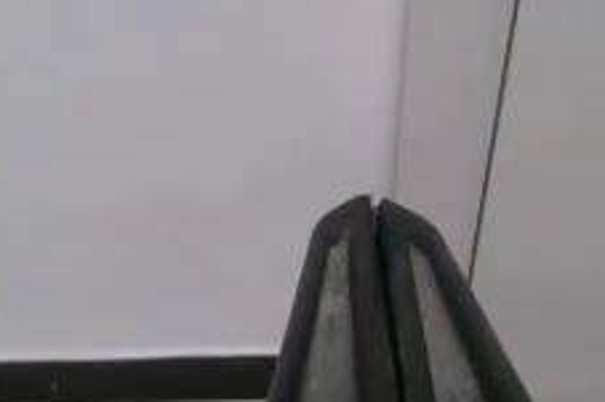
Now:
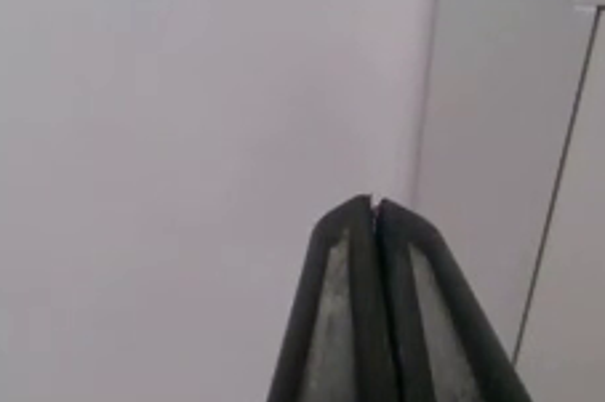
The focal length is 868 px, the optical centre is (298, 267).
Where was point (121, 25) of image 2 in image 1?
out of view
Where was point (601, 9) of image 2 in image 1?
out of view
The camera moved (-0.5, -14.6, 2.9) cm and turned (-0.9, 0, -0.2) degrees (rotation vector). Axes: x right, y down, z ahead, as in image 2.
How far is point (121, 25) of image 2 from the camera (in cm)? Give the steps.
Same point in image 1: out of view, so can't triangulate
Depth by eye ≈ 70.3 cm
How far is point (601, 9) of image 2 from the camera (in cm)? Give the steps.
Same point in image 1: out of view, so can't triangulate
Depth by eye ≈ 38.3 cm
